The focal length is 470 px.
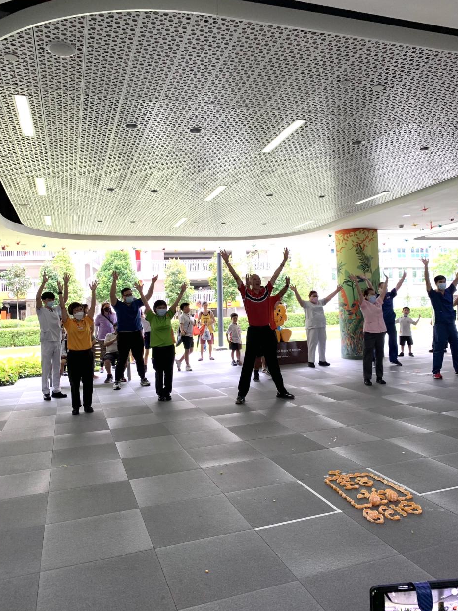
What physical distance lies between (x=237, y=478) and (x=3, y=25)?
13.5 feet

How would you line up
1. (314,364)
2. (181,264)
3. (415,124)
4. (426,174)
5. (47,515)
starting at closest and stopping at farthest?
(47,515) → (415,124) → (426,174) → (314,364) → (181,264)

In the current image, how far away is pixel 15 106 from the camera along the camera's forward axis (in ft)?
15.9

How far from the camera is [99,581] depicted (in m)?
2.66

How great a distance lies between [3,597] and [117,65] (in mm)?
4013

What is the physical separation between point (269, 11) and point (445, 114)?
9.92 feet

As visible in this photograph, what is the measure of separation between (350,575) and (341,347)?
10.6 metres

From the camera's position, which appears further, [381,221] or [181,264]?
[181,264]

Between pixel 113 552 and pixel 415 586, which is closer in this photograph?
pixel 415 586

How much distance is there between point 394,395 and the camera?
24.2 ft

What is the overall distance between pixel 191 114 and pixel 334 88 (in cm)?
158

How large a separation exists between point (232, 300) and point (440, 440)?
85.4 feet

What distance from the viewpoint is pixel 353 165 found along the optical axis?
24.8ft

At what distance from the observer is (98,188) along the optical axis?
8149 mm

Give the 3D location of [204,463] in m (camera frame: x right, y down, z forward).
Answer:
(-0.24, 1.53, 4.56)

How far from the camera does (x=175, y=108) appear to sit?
16.6ft

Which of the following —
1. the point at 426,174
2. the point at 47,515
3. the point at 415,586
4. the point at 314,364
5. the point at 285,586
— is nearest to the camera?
the point at 415,586

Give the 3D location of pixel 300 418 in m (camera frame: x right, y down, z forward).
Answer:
(0.94, 1.48, 6.12)

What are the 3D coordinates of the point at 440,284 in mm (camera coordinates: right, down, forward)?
(4012, -406, 8880)

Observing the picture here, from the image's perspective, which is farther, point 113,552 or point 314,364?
point 314,364

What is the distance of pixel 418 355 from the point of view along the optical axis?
12.4 metres

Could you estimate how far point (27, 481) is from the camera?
432 cm

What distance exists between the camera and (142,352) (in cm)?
896
